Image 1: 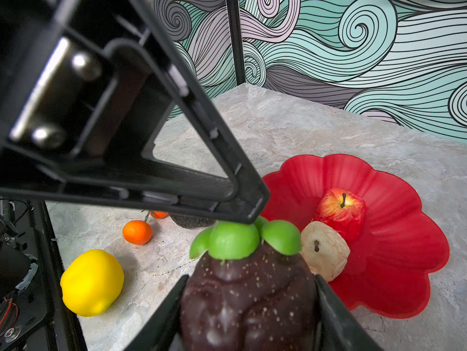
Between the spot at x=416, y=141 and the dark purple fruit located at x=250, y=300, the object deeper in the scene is the spot at x=416, y=141.
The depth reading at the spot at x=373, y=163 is 40cm.
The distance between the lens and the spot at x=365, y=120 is 51cm.
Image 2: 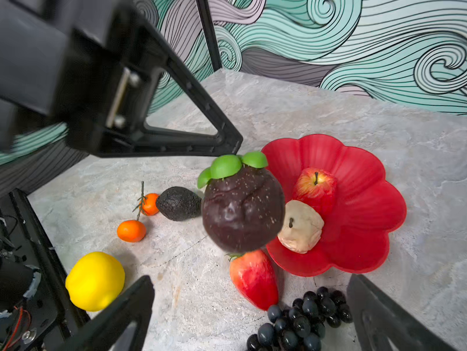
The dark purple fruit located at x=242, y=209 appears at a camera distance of 11cm.
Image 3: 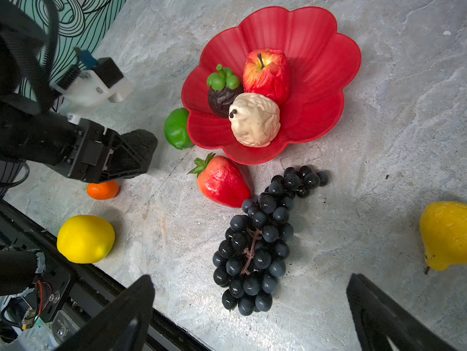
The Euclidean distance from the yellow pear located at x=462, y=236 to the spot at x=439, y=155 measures 10cm.
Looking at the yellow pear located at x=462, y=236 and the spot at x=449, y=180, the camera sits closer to the yellow pear located at x=462, y=236.
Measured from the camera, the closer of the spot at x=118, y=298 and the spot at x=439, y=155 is the spot at x=118, y=298.
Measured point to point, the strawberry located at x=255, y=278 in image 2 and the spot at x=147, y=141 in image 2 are 21cm apart.
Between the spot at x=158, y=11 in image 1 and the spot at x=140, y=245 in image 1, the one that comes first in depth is the spot at x=140, y=245 in image 1.
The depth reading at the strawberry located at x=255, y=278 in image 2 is 25cm.
